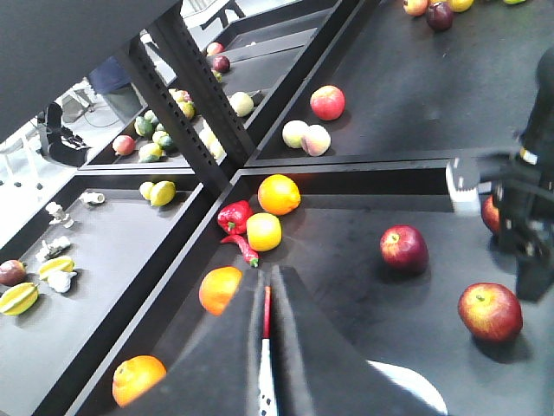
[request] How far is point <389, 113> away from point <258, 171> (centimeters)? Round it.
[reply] approximately 38 centimetres
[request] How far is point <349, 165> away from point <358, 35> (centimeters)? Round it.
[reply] approximately 88 centimetres
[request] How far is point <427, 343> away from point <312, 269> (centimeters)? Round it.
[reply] approximately 26 centimetres
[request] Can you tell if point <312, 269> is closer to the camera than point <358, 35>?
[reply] yep
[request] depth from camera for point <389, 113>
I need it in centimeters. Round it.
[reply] approximately 110 centimetres
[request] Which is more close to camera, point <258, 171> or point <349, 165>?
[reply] point <349, 165>
